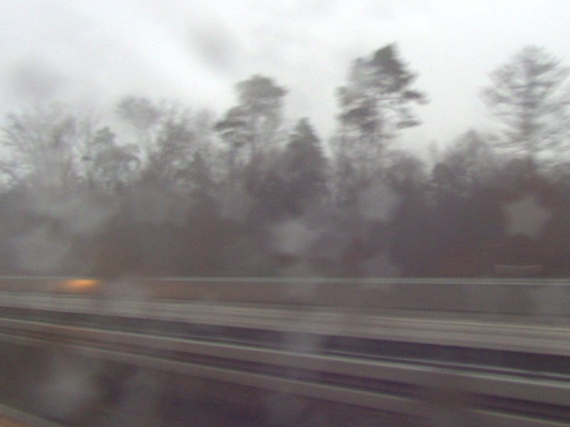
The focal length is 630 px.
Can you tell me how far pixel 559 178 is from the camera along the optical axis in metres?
29.6

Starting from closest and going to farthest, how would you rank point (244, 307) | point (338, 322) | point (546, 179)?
point (338, 322)
point (244, 307)
point (546, 179)

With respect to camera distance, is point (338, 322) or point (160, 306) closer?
point (338, 322)

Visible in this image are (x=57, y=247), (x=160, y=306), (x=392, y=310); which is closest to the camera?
(x=392, y=310)

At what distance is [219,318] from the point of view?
5476 millimetres

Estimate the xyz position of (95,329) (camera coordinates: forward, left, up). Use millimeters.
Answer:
(7487, 2182, -1314)

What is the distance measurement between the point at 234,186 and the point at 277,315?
4441 cm

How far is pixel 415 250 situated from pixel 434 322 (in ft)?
1.57

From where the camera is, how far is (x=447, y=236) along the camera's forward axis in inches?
151

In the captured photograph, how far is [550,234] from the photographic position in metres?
29.3

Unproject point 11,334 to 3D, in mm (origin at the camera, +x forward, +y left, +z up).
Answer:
(8348, 3480, -1526)

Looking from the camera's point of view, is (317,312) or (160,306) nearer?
(317,312)

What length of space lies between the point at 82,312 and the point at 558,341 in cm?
634

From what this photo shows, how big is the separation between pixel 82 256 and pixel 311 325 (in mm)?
64272

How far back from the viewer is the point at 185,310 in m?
5.83

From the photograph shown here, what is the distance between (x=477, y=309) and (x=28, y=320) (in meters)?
7.20

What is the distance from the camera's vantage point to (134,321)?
6.95 metres

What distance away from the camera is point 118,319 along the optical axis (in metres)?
7.47

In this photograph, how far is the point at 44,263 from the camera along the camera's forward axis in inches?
2881

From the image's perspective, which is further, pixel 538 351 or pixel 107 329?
pixel 107 329

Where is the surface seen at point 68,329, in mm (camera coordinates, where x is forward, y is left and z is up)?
(8325, 2764, -1458)

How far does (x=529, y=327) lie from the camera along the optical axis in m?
3.41

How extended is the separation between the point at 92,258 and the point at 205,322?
57.9m
